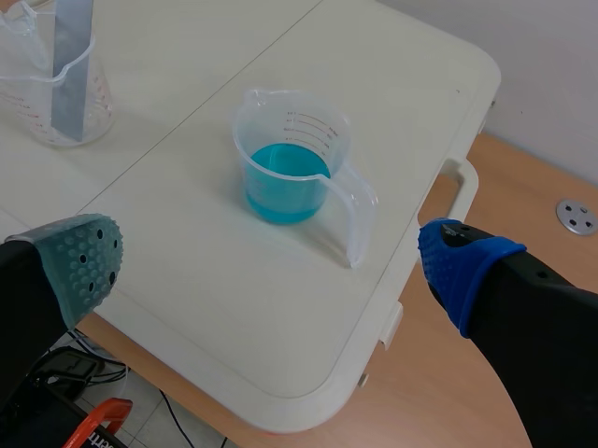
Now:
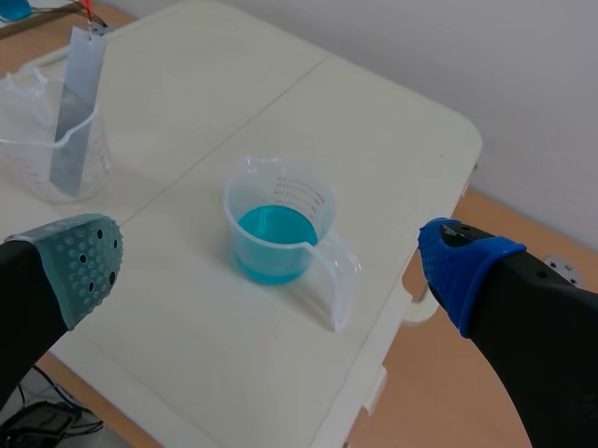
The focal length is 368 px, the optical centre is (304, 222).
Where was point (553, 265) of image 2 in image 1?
[569, 208]
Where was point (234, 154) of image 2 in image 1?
[240, 94]
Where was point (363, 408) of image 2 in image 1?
[379, 342]
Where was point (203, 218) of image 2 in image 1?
[211, 160]
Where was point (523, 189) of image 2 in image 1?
[540, 131]
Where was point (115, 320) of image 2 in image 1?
[130, 262]
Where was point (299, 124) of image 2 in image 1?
[307, 61]
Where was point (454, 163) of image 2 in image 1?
[471, 99]
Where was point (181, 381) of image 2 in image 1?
[199, 318]
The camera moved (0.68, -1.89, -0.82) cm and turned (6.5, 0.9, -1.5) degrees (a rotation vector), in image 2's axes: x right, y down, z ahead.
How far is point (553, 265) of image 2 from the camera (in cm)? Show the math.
Match in image 1: (569, 208)
Lens distortion: small
With the camera's turn undone = (569, 208) rotated by (-6.5, -0.9, 1.5) degrees = (561, 257)
Parallax in x = 561 − 553 = 8 px, too small to triangulate
Depth by eye ≈ 70.1 cm
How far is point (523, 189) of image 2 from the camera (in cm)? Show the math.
Match in image 1: (540, 131)
Lens distortion: small
With the camera's turn undone = (540, 131) rotated by (-6.5, -0.9, 1.5) degrees = (529, 181)
Parallax in y = 181 − 189 = -8 px, too small to triangulate
Depth by eye ≈ 72.2 cm
